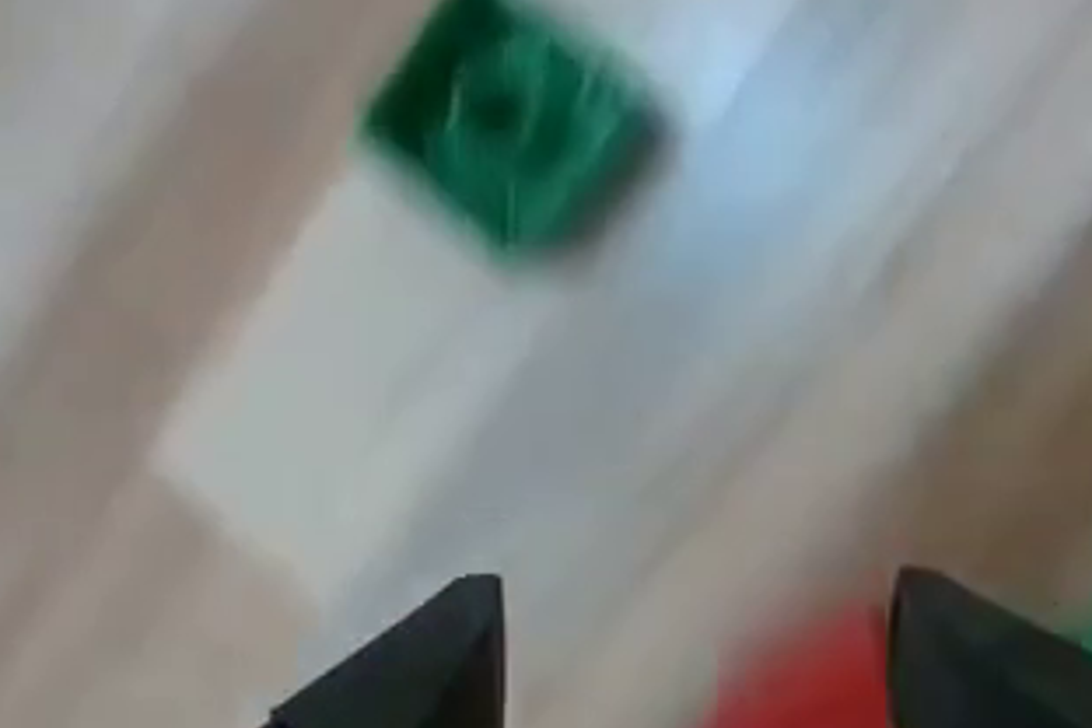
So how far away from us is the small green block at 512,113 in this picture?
Looks like 0.157 m.

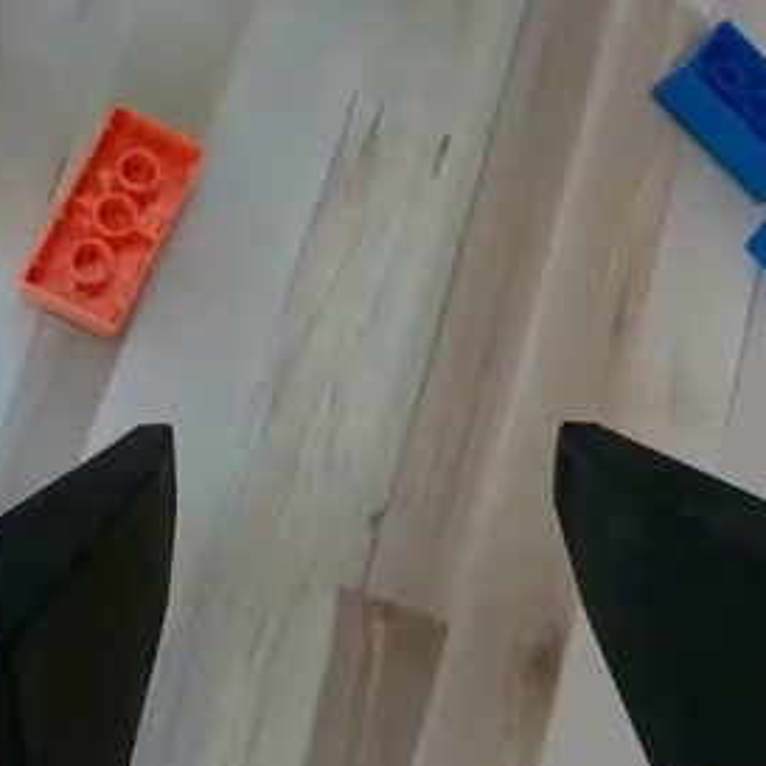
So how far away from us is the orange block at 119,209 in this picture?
Looks like 0.276 m.

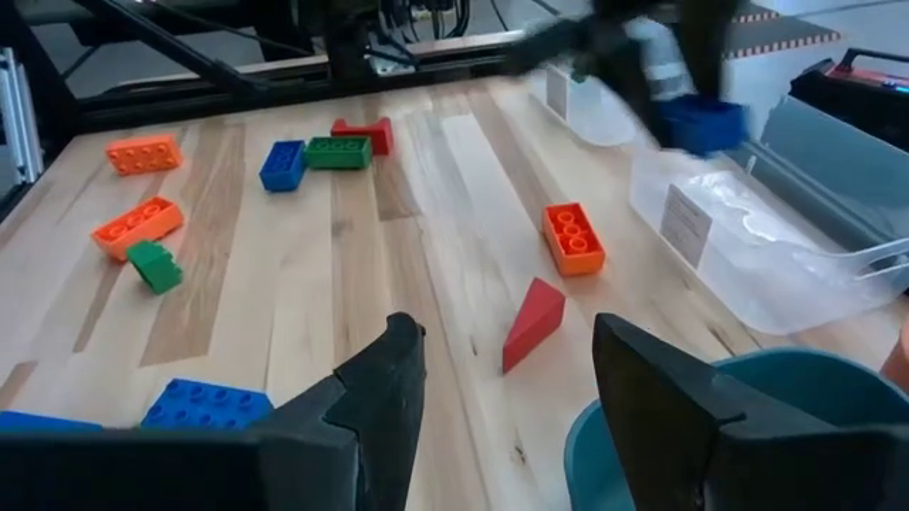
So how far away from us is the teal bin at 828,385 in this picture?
Looks like 0.206 m.

